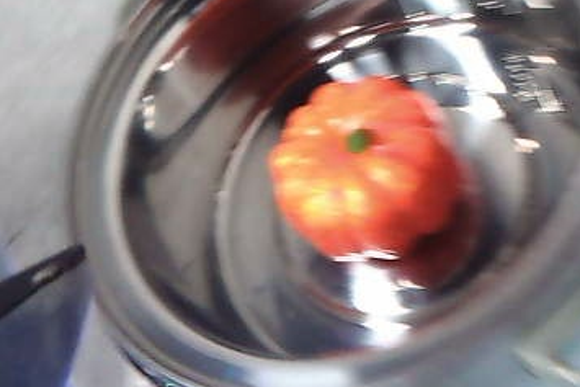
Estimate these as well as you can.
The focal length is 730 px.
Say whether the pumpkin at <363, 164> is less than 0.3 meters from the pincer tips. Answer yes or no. Yes.
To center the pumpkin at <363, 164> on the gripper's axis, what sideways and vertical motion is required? 0.005 meters right, 0.050 meters down.
